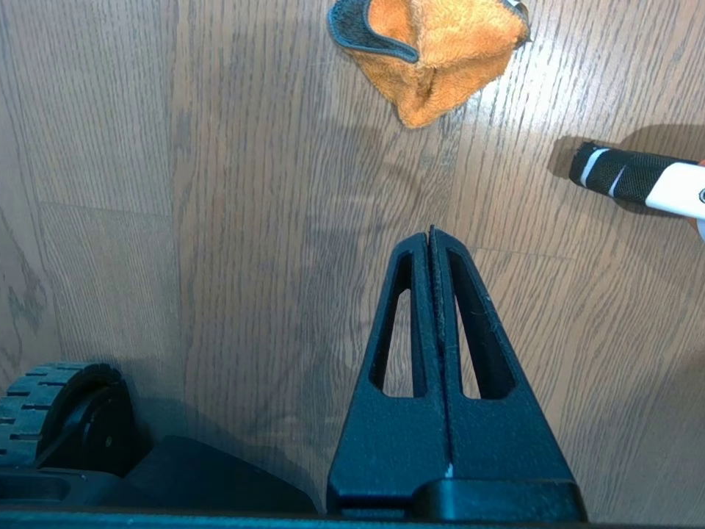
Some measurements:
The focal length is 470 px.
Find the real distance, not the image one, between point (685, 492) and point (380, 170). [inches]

They're about 20 in apart.

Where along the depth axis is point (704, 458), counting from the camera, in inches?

Roughly 20 in from the viewpoint.

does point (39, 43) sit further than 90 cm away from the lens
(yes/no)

no

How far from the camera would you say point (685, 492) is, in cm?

Its depth is about 52 cm.

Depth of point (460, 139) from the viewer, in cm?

Maybe 40 cm.

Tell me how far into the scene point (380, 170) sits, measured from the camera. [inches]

Point (380, 170) sits about 16 in away.

